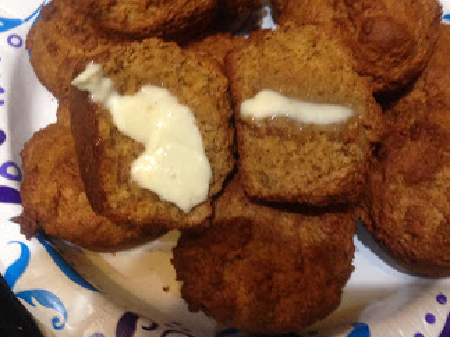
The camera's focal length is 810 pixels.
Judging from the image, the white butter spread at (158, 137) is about 75 millimetres long.
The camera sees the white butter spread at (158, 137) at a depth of 344 millimetres.
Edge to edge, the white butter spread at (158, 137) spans 35 millimetres.
